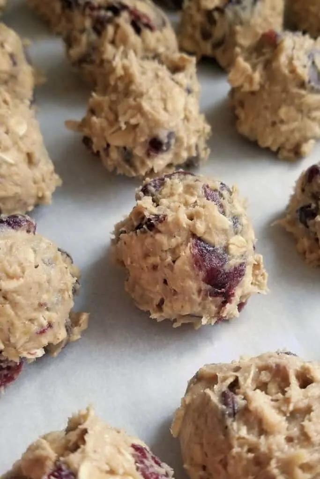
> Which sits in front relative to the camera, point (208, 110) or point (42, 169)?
point (42, 169)
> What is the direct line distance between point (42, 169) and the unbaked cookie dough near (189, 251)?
55mm
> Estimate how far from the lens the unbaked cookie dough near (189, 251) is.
213mm
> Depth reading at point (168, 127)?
242mm
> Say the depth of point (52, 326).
213mm
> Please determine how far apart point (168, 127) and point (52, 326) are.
68mm
